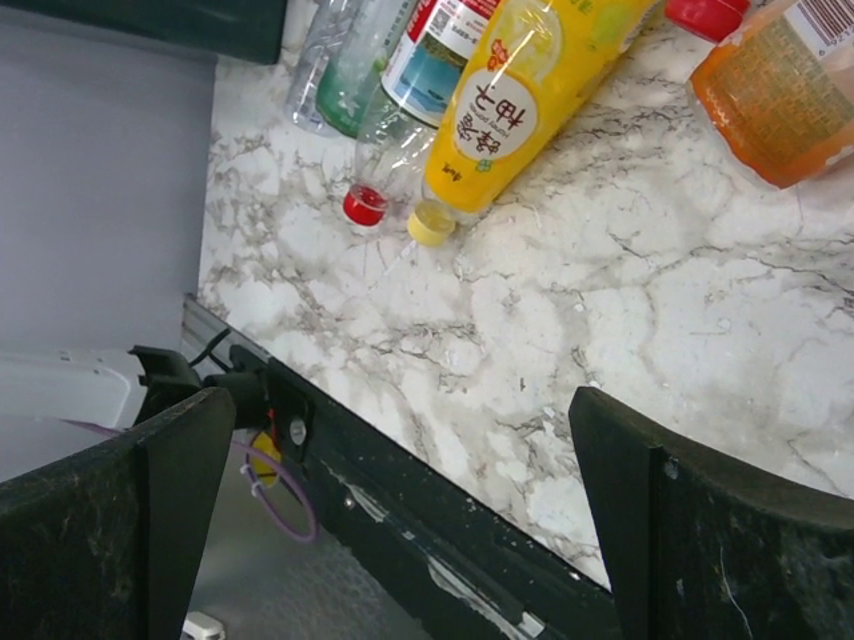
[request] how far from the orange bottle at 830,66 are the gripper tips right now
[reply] 18.1 cm
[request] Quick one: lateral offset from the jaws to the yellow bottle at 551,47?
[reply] Right: 7.1 cm
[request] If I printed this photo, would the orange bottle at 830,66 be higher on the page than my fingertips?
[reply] Yes
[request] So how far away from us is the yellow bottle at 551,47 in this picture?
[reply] 27.9 cm
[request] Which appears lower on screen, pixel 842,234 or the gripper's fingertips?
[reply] The gripper's fingertips
